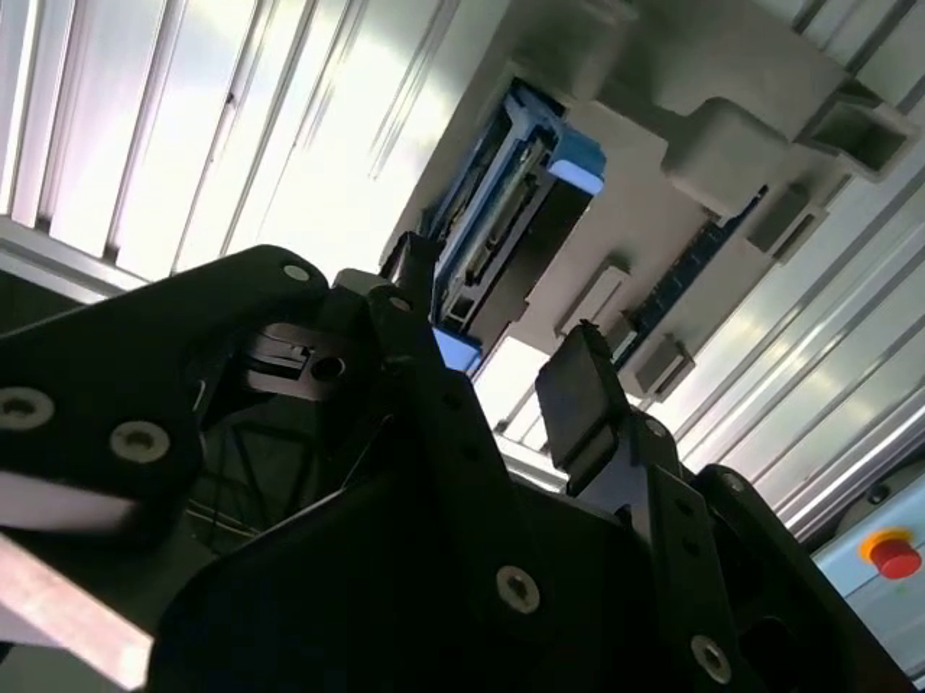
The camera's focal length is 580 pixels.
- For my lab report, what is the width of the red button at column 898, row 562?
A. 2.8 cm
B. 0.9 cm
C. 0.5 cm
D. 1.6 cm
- A.
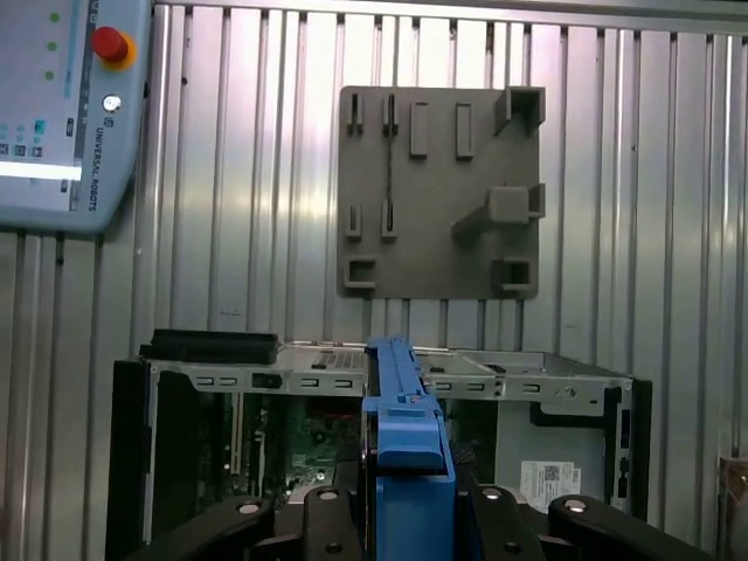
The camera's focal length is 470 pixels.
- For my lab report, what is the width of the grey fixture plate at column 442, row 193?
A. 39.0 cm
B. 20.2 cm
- B.
